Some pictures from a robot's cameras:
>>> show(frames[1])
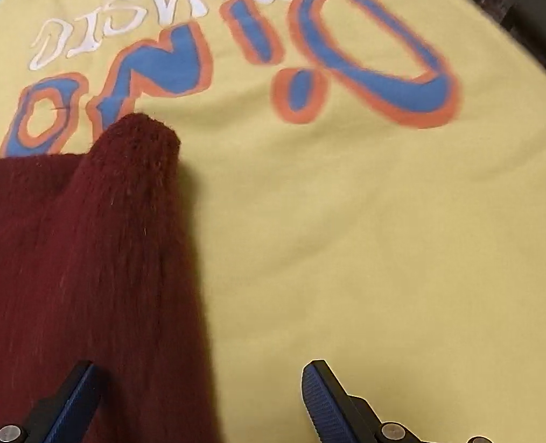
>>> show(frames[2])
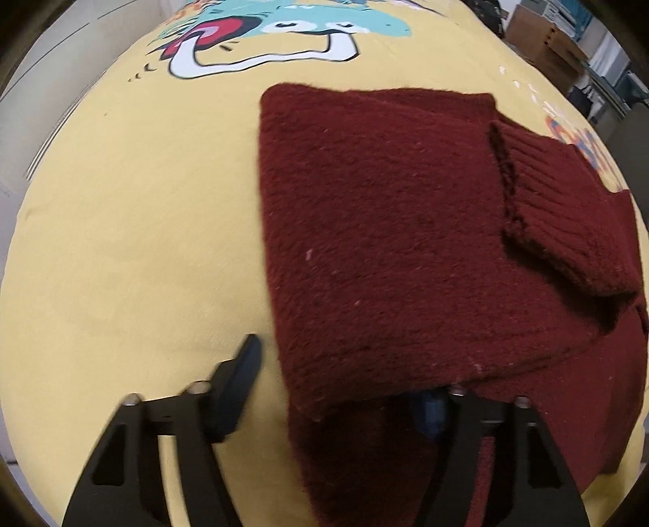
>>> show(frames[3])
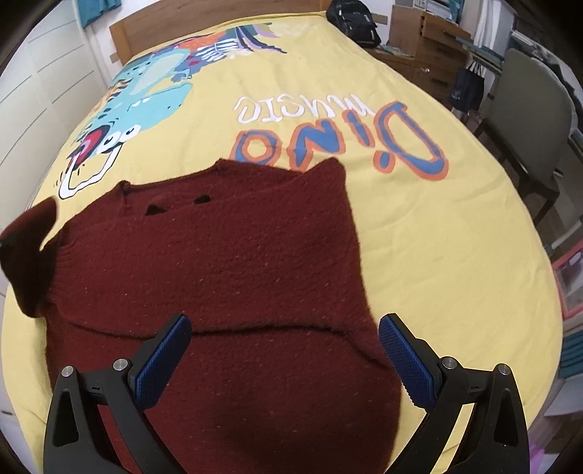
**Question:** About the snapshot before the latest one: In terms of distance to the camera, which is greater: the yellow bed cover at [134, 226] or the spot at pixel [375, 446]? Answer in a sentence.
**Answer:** Between the yellow bed cover at [134, 226] and the spot at pixel [375, 446], the object deeper in the scene is the yellow bed cover at [134, 226].

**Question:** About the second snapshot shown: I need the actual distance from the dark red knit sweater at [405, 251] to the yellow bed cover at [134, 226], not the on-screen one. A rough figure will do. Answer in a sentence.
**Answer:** The vector from the dark red knit sweater at [405, 251] to the yellow bed cover at [134, 226] has a length of 17 cm.

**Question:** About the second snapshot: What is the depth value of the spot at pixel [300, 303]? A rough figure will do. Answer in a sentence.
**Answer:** The spot at pixel [300, 303] is at a depth of 9 cm.

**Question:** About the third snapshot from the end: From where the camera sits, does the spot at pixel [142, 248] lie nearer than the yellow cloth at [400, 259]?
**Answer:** Yes

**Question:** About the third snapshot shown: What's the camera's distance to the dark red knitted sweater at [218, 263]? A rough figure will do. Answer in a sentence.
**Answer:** The z-distance from the camera to the dark red knitted sweater at [218, 263] is 22 cm.

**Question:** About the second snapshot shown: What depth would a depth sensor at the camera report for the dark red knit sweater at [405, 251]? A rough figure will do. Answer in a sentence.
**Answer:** The scene depth at the dark red knit sweater at [405, 251] is 9 cm.

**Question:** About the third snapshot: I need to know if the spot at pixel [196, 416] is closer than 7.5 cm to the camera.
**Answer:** No

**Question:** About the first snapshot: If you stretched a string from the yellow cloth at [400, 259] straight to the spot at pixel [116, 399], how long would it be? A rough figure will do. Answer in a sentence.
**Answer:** The 3D distance between the yellow cloth at [400, 259] and the spot at pixel [116, 399] comes to 14 cm.

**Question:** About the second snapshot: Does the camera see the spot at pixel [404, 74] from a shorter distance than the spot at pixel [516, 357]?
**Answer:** No

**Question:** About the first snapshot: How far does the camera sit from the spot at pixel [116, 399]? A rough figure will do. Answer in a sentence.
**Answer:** The distance from the camera to the spot at pixel [116, 399] is 10 cm.

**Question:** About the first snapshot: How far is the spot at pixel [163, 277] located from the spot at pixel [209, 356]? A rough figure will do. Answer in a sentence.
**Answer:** Measured point to point, the spot at pixel [163, 277] and the spot at pixel [209, 356] are 4 cm apart.

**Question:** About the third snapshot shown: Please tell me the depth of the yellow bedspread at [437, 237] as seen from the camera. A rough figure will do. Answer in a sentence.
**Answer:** The yellow bedspread at [437, 237] lies at roughly 23 cm from the camera.

